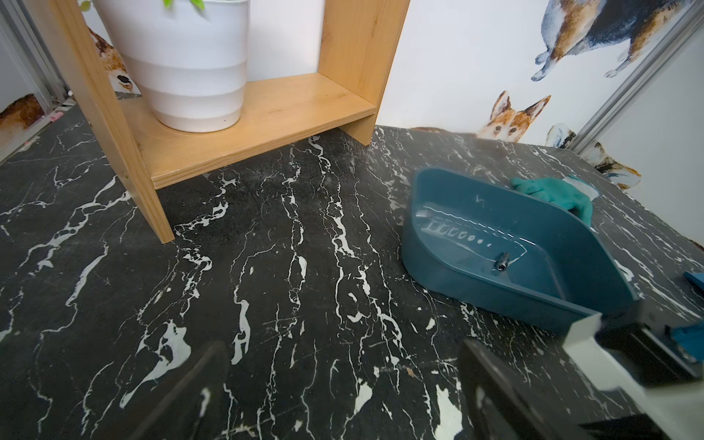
- In image terms, is the teal storage box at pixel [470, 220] left of the end effector? Reply YES or NO.
- NO
- Approach-axis distance from fingertips to the teal storage box, please. Use mm. Use a full sentence.
- The teal storage box lies ahead of the gripper tips, along the gripper axis, by 267 mm.
